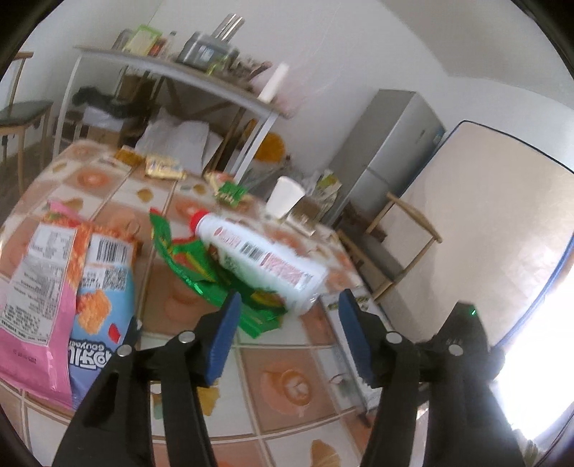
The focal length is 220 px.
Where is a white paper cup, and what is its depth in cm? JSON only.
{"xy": [287, 192], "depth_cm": 48.4}
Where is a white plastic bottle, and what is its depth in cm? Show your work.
Position in the image: (269, 266)
Opposite edges: (242, 280), (264, 238)
Size in pixels = √((264 − 242)² + (280 − 238)²) = 47 px
Actual size ≈ 5.6 cm
Distance from the camera = focal length × actual size / size in pixels = 220 × 5.6 / 47 = 26.2 cm
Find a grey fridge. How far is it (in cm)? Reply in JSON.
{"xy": [393, 140], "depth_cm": 153.4}
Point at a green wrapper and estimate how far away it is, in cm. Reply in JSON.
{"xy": [188, 258], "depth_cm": 24.9}
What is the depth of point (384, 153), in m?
1.60
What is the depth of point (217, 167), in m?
1.52
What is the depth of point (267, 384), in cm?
17.7
